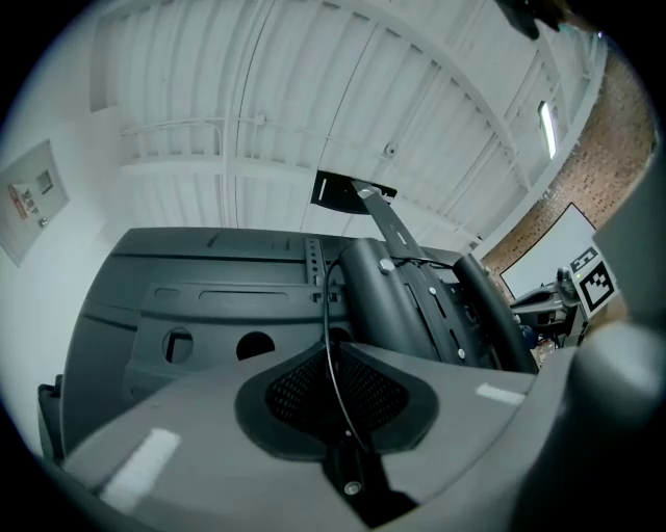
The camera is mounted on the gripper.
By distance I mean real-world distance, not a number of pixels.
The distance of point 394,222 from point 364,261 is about 7.7 inches.
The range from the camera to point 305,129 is 40.7 inches.
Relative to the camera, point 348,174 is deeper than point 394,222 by 44.8 inches.
